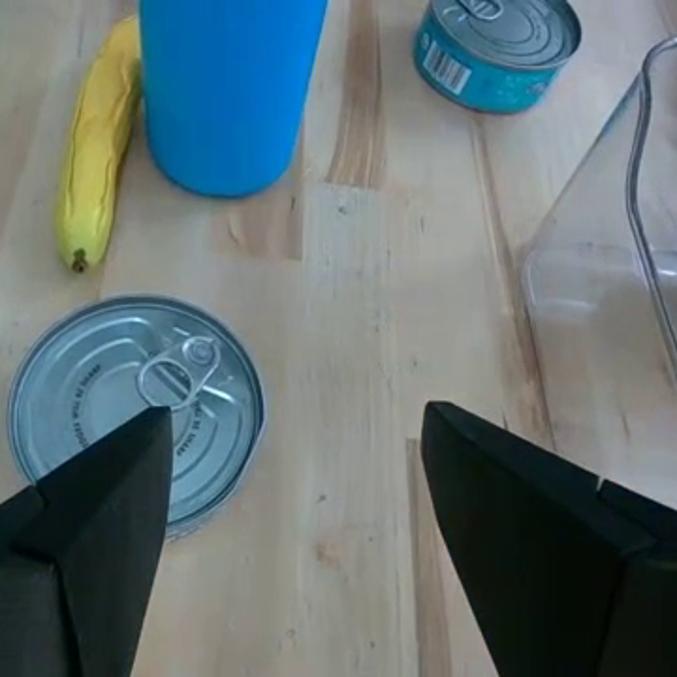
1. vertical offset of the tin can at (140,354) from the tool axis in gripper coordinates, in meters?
The up/down move of the end effector in its own frame that lines it up with the tin can at (140,354) is 0.028 meters down.
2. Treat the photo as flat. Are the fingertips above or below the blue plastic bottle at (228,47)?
In the photo, the fingertips are below the blue plastic bottle at (228,47).
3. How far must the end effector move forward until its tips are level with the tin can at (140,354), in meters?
0.106 meters from the fingertips.
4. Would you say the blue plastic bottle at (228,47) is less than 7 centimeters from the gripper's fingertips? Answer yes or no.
No.
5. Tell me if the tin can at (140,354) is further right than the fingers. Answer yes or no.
No.
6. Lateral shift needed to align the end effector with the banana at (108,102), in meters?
Looks like 0.074 meters left.
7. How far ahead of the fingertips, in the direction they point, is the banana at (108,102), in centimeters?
Around 19.0 centimeters forward.
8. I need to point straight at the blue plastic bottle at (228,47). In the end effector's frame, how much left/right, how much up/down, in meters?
Move the gripper 0.019 meters left and 0.075 meters up.
